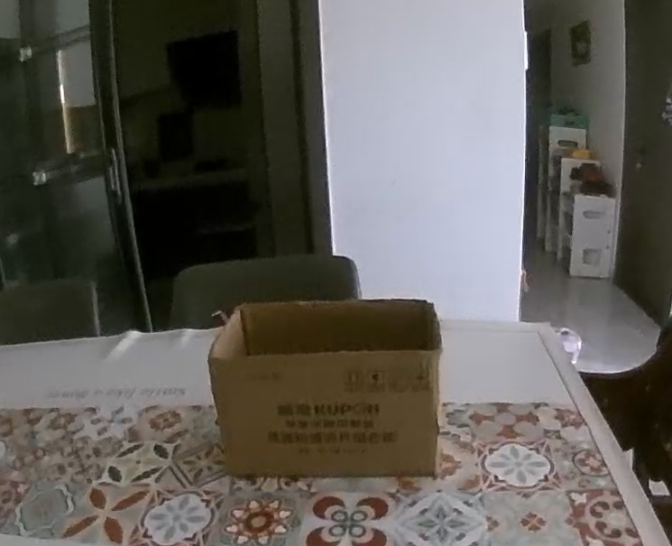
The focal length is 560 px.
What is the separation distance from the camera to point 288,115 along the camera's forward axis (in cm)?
177.5

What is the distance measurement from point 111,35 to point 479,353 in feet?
5.432

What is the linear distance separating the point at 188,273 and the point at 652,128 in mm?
3037

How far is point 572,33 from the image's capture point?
4.051m

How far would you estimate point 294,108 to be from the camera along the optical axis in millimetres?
1754

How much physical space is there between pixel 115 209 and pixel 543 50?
4258 mm

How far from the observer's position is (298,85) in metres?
1.709

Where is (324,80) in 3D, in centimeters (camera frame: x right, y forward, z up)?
(-4.0, 159.9, 58.1)

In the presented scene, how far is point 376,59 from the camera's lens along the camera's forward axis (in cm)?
156.5

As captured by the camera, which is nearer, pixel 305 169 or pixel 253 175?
pixel 305 169

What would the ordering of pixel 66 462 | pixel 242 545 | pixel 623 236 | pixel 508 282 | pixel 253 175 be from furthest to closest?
pixel 623 236, pixel 253 175, pixel 508 282, pixel 66 462, pixel 242 545

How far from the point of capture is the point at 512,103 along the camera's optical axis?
156.3 centimetres

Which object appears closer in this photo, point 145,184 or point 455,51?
point 455,51

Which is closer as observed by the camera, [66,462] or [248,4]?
[66,462]

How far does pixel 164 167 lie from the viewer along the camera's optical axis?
6.308ft

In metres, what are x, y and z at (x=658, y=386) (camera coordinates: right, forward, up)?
(0.531, 0.797, -0.159)

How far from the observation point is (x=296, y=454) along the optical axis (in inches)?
21.88

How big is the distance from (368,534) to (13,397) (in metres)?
0.696

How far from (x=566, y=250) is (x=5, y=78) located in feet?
11.519

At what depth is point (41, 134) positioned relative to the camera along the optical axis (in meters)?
1.852

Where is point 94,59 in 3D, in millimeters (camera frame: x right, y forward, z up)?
(-829, 1736, 803)

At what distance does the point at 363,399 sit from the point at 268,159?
146.1 cm

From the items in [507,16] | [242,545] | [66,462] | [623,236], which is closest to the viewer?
[242,545]
